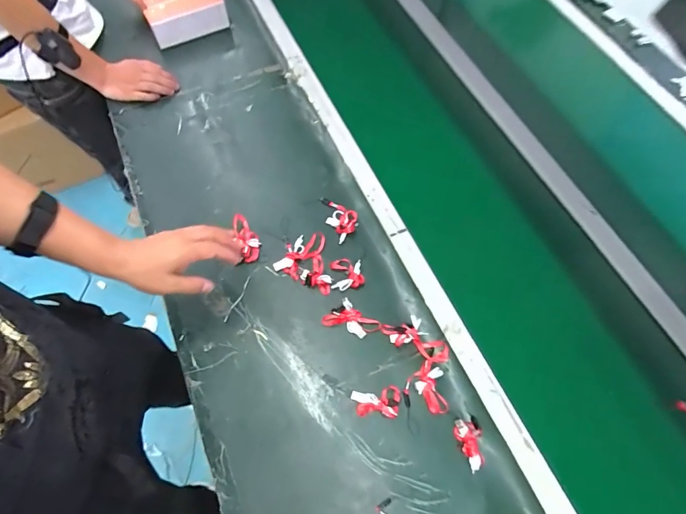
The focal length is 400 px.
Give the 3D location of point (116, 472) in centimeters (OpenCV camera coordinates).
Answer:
(-25.7, 24.5, 44.9)

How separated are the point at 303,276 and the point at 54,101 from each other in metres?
0.757

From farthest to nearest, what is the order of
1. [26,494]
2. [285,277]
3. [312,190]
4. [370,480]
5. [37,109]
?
[37,109] → [312,190] → [285,277] → [370,480] → [26,494]

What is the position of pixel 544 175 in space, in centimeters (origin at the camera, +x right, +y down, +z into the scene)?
(41.7, -16.9, 82.5)

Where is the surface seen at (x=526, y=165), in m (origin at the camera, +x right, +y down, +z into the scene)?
(0.392, -0.194, 0.849)

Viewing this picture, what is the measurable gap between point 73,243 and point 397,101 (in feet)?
3.308

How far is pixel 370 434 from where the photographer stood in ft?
1.952

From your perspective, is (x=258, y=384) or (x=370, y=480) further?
(x=258, y=384)

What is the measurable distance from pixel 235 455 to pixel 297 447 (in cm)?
9.0

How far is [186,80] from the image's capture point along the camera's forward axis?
3.251 feet

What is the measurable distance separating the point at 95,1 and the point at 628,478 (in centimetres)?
153.7

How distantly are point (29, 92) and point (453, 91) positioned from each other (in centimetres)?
100.2

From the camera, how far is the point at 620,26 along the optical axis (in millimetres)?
922

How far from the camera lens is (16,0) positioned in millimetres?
662

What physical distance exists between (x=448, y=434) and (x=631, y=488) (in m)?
0.317

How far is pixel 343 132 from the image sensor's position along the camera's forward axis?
0.862 meters

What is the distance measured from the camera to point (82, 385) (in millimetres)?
387

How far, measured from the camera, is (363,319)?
663 millimetres

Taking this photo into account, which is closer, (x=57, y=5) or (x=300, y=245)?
(x=300, y=245)

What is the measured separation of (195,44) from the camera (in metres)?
0.950

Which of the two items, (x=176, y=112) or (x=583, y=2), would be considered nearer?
(x=176, y=112)

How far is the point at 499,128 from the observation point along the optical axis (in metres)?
0.894

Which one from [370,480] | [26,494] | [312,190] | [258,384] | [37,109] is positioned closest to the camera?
[26,494]
